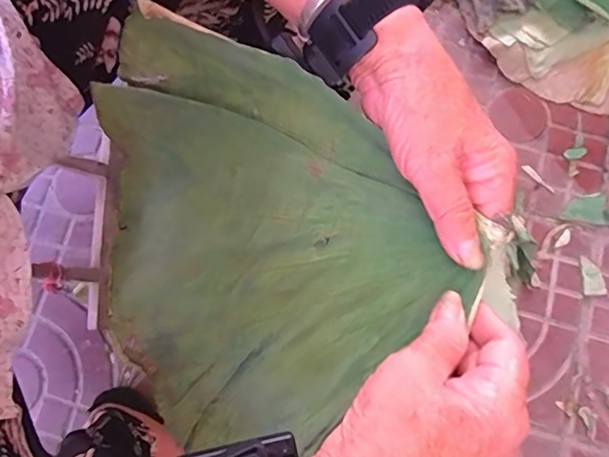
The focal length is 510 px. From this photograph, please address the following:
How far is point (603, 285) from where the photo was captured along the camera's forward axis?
798 millimetres

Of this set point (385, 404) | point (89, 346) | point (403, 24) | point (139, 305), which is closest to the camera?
point (385, 404)

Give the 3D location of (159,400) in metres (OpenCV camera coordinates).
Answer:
(-0.128, 0.150, 0.429)

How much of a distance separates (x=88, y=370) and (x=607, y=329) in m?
0.76

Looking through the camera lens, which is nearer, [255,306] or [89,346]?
[255,306]

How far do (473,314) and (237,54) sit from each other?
0.704 ft

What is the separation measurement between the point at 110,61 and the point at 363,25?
25.1 centimetres

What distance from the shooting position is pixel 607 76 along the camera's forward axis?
2.851ft

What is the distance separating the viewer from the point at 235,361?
0.38 meters

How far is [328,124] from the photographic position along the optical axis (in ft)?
1.07

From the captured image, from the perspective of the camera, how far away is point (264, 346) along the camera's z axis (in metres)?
0.36

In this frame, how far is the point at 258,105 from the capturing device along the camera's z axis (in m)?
0.35

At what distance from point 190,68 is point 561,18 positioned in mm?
733

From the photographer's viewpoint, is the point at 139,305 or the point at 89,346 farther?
the point at 89,346

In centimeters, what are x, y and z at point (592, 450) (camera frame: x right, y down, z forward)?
(40.3, 31.5, 74.5)

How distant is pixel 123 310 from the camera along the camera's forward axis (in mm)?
419

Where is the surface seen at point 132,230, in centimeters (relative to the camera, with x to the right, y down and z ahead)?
(-15.5, 0.2, 44.1)

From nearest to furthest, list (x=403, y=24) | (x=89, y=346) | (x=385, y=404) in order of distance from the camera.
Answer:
(x=385, y=404)
(x=403, y=24)
(x=89, y=346)

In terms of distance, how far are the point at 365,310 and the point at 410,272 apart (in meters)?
0.04

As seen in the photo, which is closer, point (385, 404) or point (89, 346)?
point (385, 404)

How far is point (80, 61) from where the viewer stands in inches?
16.23

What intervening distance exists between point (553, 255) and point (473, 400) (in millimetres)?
640

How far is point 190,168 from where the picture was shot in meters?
0.41
